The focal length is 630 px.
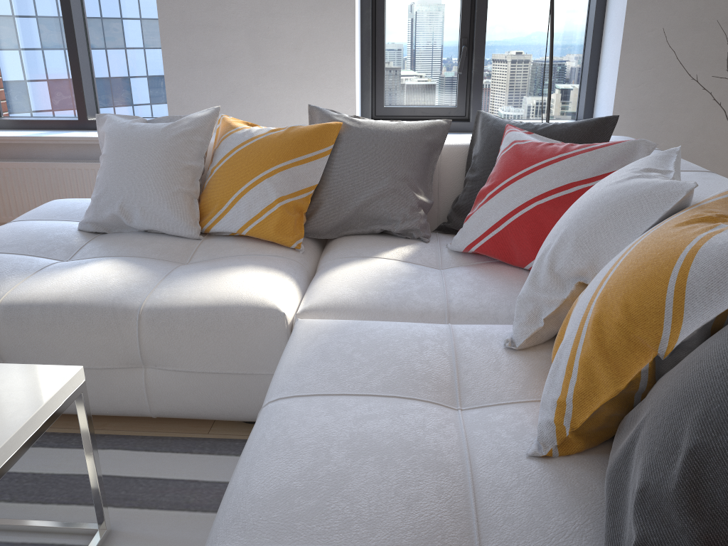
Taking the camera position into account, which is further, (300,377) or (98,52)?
(98,52)

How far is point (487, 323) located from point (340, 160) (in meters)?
0.88

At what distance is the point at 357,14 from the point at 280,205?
1585 mm

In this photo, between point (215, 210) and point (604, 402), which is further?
point (215, 210)

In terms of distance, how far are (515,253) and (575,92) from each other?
6.87 feet

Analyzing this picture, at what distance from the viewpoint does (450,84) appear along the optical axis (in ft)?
11.9

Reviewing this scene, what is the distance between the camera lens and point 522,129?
7.02ft

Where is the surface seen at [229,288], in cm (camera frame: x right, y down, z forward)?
(-38, 5, 178)

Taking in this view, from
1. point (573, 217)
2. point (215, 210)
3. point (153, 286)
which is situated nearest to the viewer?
point (573, 217)

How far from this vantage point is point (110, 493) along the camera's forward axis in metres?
1.60

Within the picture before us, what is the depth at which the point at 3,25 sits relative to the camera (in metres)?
3.70

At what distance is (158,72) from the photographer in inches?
147

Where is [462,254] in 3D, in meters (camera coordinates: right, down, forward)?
(0.32, -0.06, 2.08)

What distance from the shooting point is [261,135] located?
88.5 inches

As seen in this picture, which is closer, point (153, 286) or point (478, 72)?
point (153, 286)

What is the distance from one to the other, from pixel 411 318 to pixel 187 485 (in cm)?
72

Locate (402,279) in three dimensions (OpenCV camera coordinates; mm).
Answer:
(113, 18, 1838)

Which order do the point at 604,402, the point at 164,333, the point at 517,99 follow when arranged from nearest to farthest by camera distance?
1. the point at 604,402
2. the point at 164,333
3. the point at 517,99

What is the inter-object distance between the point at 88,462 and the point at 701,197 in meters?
1.55

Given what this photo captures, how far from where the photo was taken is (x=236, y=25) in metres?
3.17

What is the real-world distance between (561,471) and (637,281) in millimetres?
328

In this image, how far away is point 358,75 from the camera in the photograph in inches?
133

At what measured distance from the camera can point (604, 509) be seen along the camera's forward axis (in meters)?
0.93
